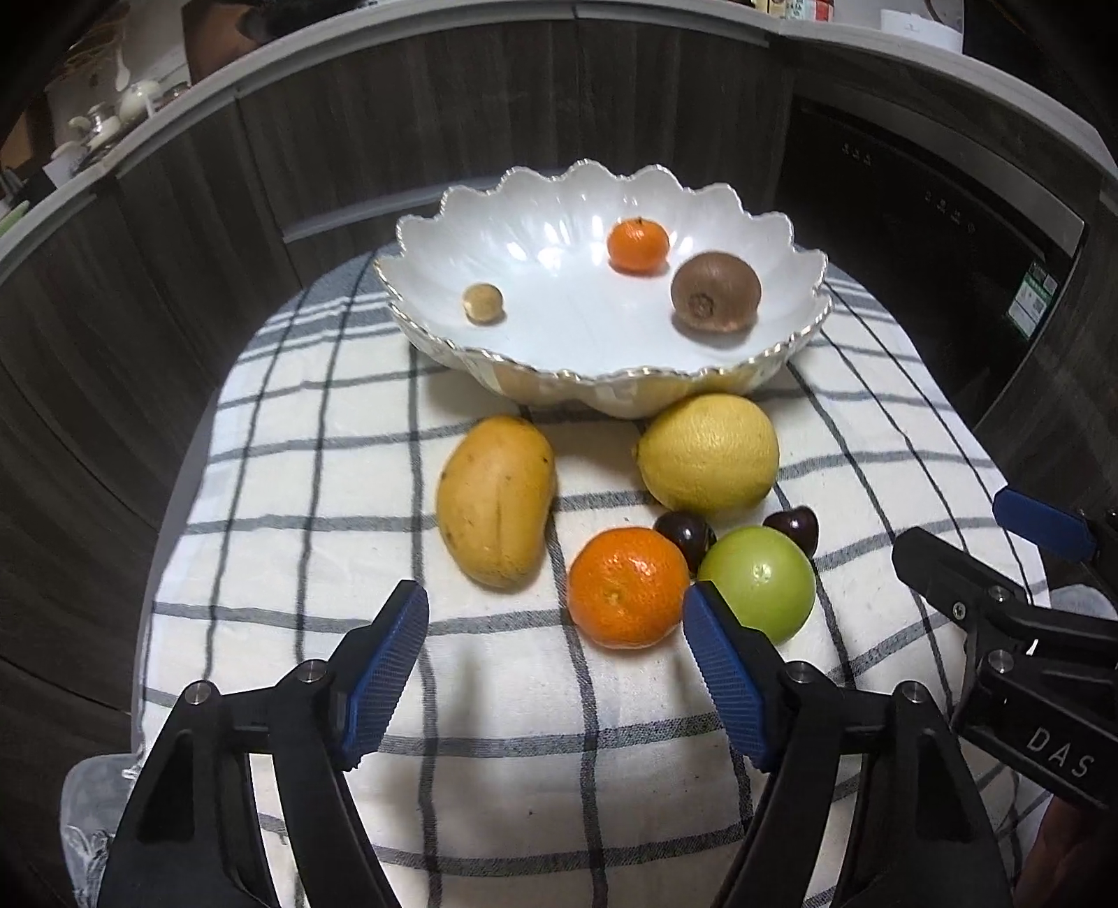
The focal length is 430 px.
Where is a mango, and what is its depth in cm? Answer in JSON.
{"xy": [495, 508], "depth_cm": 16.6}
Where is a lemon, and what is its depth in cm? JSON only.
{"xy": [708, 452], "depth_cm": 15.8}
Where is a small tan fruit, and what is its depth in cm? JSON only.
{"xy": [483, 302], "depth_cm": 25.5}
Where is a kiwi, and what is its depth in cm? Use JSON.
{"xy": [715, 292], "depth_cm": 22.1}
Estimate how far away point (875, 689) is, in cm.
13.4
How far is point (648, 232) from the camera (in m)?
0.28
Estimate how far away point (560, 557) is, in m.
0.18
